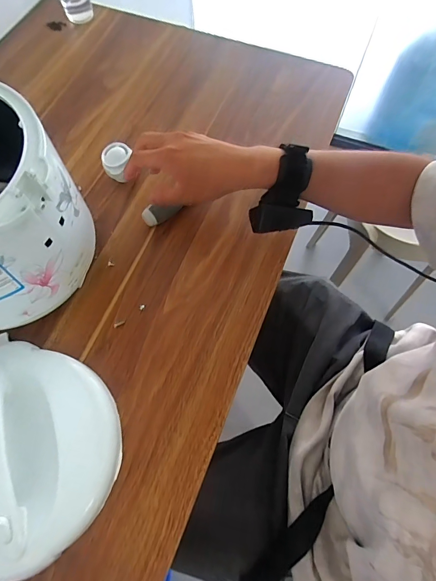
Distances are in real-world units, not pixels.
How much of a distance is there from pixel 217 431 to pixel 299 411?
17.4cm

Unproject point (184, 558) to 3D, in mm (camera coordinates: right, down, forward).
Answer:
(-44, 359, 475)

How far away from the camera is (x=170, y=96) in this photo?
1.804 feet

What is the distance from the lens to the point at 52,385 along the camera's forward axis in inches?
14.31

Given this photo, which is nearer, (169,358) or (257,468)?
(169,358)

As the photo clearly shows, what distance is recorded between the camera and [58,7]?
67.2 cm

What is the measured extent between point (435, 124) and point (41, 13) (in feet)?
4.13

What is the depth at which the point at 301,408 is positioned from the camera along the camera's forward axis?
19.79 inches

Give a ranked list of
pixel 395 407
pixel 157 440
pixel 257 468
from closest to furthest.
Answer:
pixel 395 407 → pixel 157 440 → pixel 257 468

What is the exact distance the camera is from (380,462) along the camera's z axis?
1.068 feet

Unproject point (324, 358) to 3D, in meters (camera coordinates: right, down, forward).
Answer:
(0.156, 0.101, 0.522)

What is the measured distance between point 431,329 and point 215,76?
1.684 feet

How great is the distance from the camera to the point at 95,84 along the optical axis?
0.60 meters

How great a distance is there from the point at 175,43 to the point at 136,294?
0.47 meters

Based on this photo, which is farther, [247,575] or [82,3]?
[82,3]

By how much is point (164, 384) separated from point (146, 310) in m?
0.09

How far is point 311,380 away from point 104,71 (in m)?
0.61

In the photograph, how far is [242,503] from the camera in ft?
1.56

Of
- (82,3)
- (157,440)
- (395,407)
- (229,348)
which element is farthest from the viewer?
(82,3)

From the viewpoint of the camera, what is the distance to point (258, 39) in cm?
111.5

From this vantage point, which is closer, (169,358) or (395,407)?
(395,407)

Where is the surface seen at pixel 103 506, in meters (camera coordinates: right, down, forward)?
(-0.112, 0.211, 0.347)

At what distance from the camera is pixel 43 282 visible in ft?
1.16
